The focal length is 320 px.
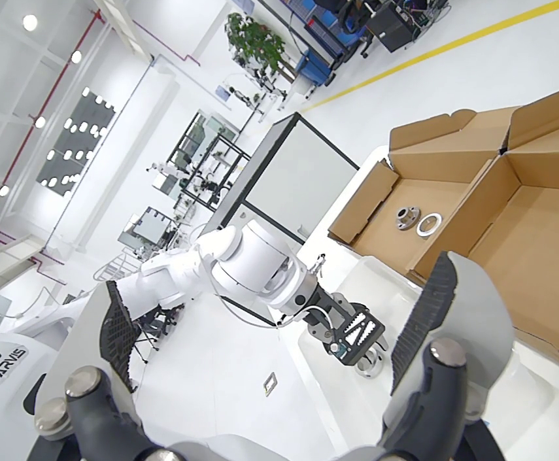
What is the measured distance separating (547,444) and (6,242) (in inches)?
299.26

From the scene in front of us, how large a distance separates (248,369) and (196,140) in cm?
428.9

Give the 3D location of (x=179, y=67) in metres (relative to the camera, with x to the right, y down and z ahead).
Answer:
(-1.742, -2.735, 5.573)

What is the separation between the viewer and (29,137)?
5285 mm

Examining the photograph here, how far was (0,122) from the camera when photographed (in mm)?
4390

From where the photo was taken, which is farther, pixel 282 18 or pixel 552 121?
pixel 282 18

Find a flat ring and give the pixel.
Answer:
(429,221)

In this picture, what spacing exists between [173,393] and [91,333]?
3921 mm

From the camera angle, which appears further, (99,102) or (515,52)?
(99,102)

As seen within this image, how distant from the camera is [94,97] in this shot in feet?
17.89

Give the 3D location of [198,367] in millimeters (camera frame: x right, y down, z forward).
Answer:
(-935, 1527, 3311)

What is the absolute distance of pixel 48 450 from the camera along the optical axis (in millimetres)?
68

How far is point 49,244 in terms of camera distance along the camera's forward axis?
18.929 feet

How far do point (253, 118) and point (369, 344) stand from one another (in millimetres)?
5781

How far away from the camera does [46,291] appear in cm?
551.2

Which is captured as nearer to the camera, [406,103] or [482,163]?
[482,163]

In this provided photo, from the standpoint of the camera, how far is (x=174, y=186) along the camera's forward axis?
5642 millimetres

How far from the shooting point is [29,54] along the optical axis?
4272 mm
